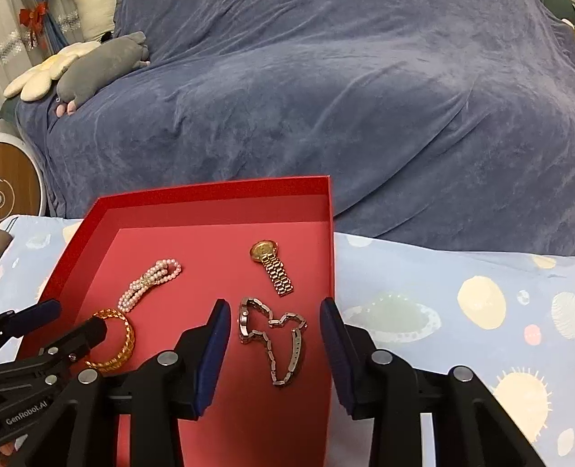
Nearer to camera: the surface at (202, 147), or the surface at (252, 259)? The surface at (252, 259)
Which of the surface at (103, 149) and the surface at (501, 167) is the camera farther from? The surface at (103, 149)
Is the surface at (103, 63) farther from the camera than the surface at (386, 309), or is it the other way around? The surface at (103, 63)
The surface at (246, 159) — depth (millimeters)? 651 millimeters
